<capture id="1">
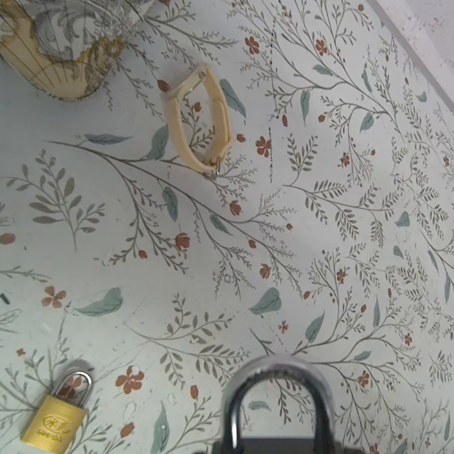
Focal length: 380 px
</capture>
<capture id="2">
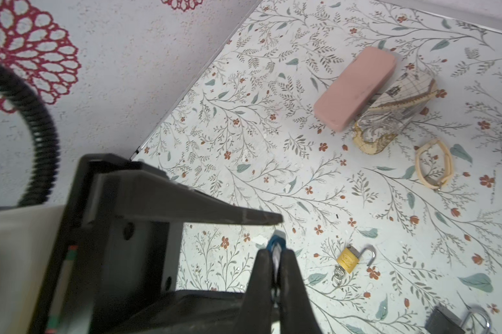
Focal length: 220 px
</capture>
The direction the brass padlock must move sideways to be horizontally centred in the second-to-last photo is right.
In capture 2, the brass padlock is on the right.
